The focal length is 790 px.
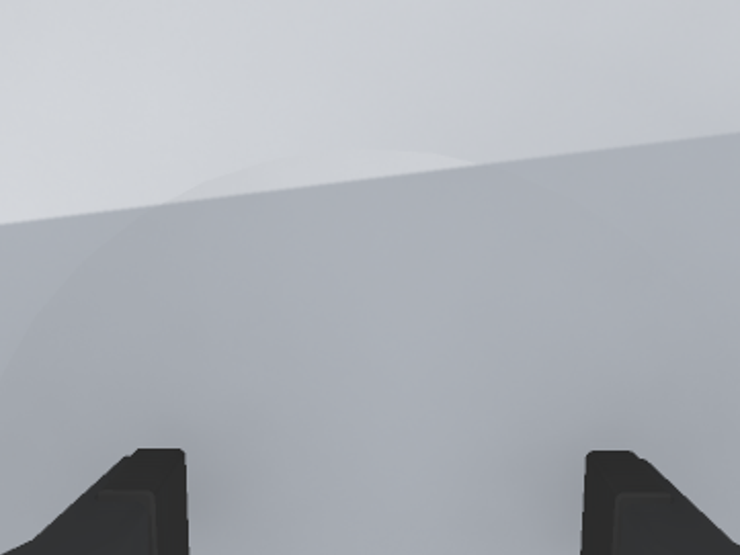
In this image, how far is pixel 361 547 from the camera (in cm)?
14.1

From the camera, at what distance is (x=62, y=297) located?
0.138 meters

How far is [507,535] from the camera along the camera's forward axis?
13.9 centimetres

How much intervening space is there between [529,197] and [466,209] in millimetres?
11

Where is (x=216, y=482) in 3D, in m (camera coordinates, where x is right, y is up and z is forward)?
(-0.027, -0.037, 0.141)

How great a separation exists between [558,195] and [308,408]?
56 mm

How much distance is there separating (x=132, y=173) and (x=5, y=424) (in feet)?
0.167

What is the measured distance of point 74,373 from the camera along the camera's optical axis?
139mm

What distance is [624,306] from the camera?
13.3cm

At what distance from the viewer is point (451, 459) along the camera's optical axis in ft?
0.452

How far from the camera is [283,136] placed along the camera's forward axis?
13.1cm

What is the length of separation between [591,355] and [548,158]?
3.4cm

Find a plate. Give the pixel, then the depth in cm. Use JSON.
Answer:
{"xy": [394, 273], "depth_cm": 13.4}

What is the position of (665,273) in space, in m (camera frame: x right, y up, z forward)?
(0.050, 0.001, 0.132)

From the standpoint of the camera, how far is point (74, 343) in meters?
0.139
